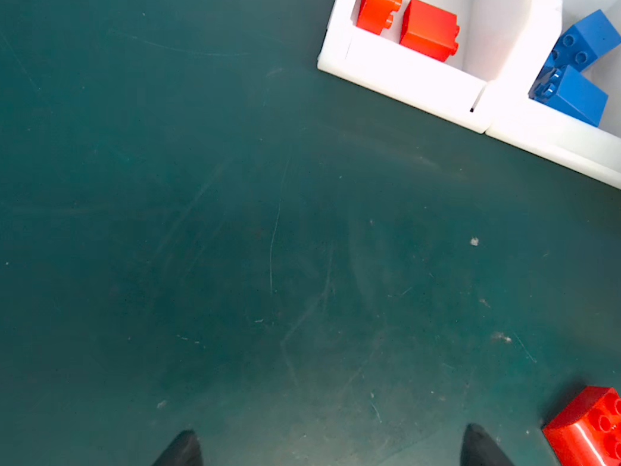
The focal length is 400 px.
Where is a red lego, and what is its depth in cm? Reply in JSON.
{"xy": [593, 435], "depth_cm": 23.1}
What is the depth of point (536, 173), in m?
0.296
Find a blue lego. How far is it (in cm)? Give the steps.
Pixel: (593, 37)
Opposite edges: (550, 67), (611, 24)
Apparent size = sqrt((611 - 550)^2 + (67 - 24)^2) = 75 px
True size: about 5.9 cm
Depth = focal length * true size / apparent size = 400 * 5.9 / 75 = 31.5 cm
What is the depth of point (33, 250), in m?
0.205
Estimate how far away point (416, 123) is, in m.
0.284
